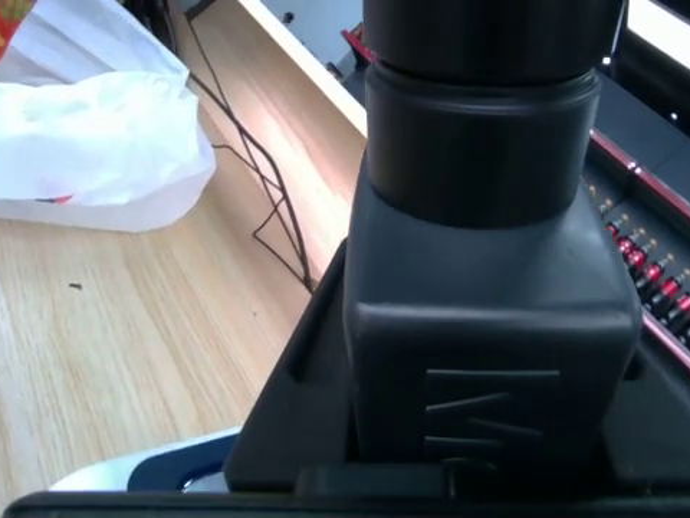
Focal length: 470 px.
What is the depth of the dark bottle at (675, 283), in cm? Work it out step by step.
True span: about 20.3 cm
Edges: (650, 311), (689, 269)
Span in the image = sqrt((689 - 650)^2 + (311 - 269)^2) = 57 px
Distance = focal length * true span / span in the image = 470 * 20.3 / 57 = 167.4 cm
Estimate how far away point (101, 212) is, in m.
0.281
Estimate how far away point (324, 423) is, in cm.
7.1
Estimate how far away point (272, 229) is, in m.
0.527
